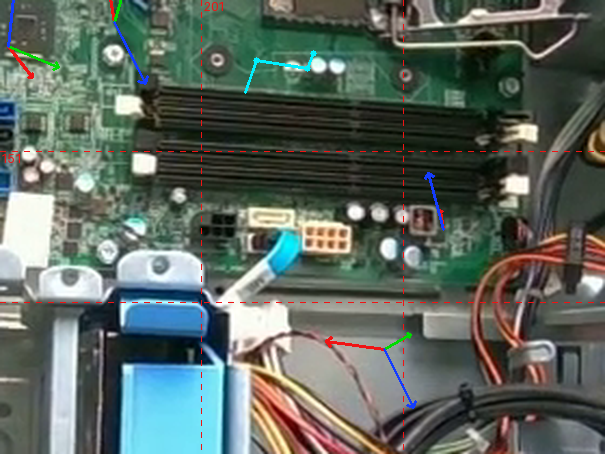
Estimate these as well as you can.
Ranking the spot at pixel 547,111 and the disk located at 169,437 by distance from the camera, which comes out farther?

the spot at pixel 547,111

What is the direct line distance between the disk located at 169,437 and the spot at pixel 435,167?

~20.4 cm

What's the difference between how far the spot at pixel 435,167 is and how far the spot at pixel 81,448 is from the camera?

~17.9 cm

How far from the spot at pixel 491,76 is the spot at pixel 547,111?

~3.2 cm

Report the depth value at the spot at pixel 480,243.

~35.0 cm

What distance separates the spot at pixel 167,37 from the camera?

~32.1 cm

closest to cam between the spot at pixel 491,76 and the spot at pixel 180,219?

the spot at pixel 180,219

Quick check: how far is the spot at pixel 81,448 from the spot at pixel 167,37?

~19.4 cm

